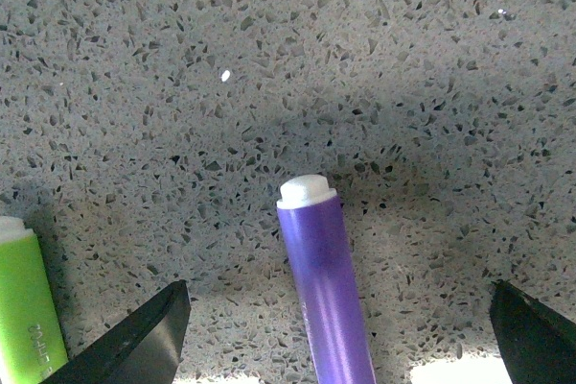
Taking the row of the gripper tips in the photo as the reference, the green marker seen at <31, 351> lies below it.
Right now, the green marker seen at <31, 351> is 8.2 centimeters from the gripper tips.
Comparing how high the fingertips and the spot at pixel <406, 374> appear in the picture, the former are higher.
